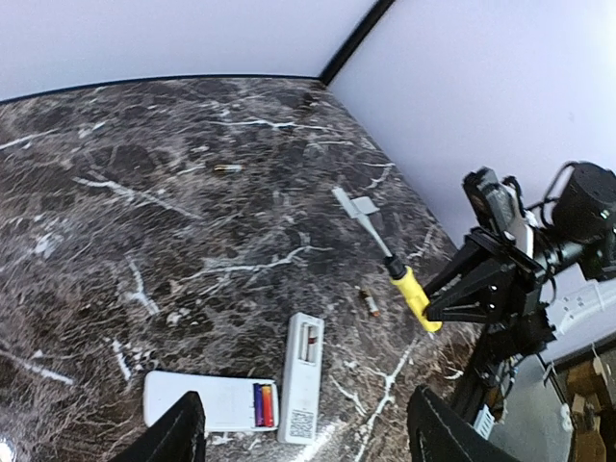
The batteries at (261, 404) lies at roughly 11.6in from the camera.
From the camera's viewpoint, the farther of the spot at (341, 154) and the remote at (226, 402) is the spot at (341, 154).
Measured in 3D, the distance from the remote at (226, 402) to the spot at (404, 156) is 28.3in.
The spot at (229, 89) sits 22.5in from the camera.
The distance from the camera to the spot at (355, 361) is 15.7in.
